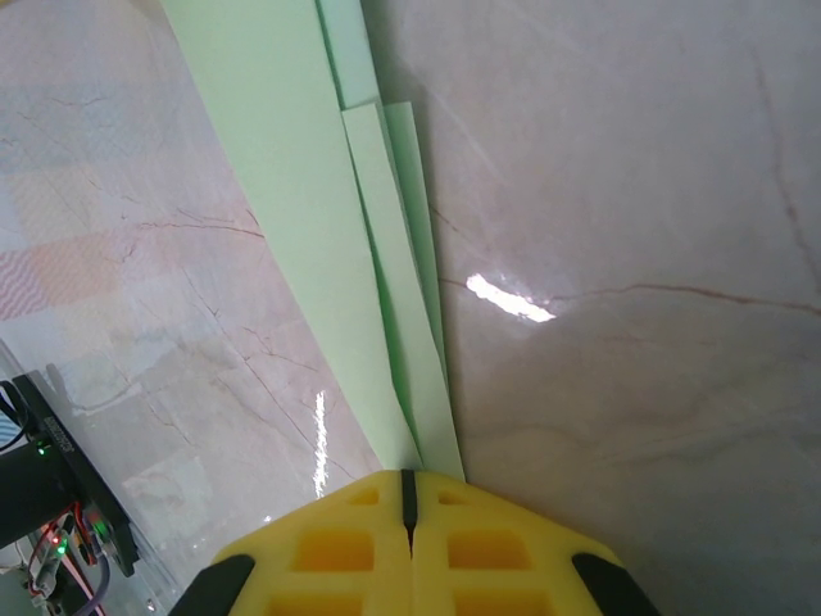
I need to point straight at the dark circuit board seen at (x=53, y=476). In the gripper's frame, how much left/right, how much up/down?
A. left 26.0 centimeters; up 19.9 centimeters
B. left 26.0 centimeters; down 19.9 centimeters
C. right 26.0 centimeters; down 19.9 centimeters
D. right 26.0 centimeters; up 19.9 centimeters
B

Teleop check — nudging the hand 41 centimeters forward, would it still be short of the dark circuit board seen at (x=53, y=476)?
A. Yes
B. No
B

